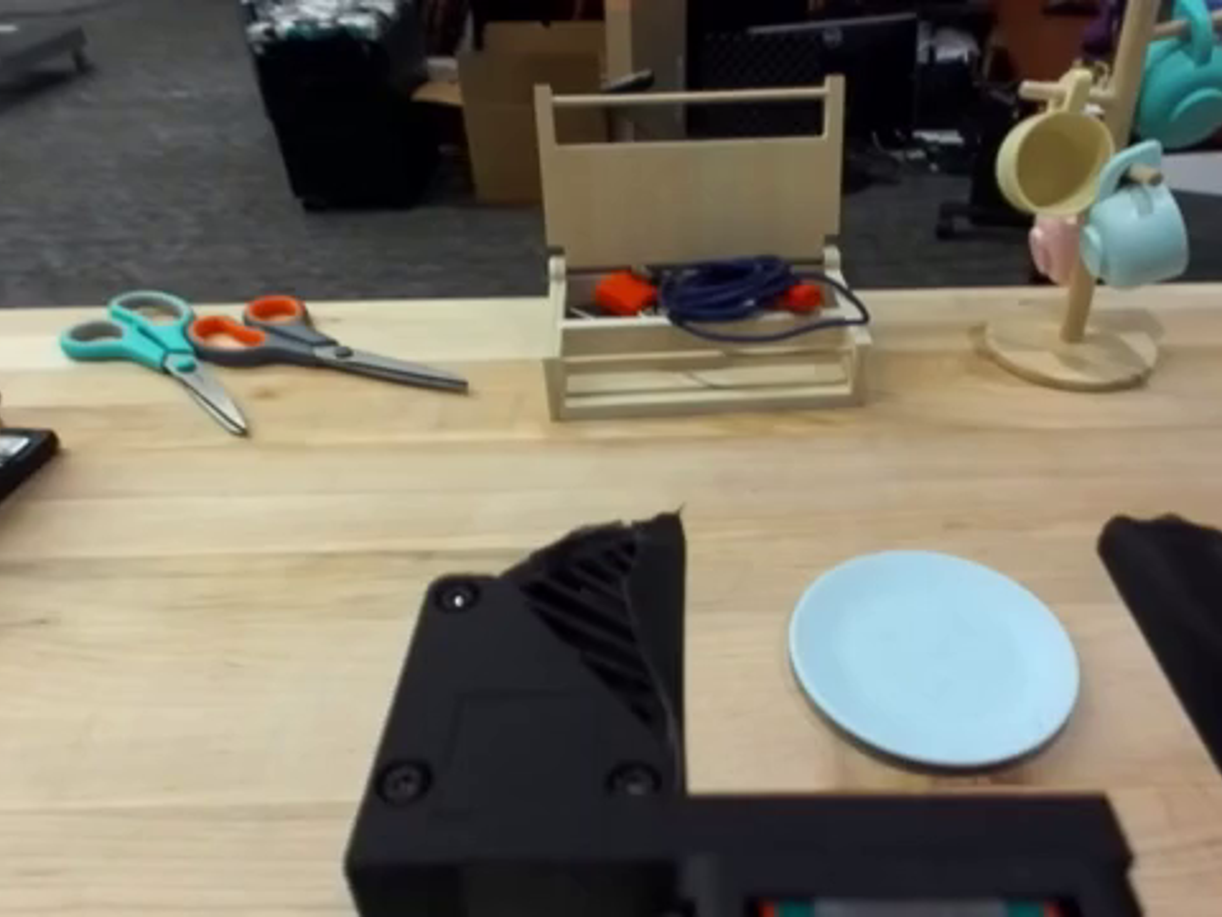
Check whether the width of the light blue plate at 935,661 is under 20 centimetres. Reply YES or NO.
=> YES
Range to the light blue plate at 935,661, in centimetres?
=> roughly 37.8 centimetres
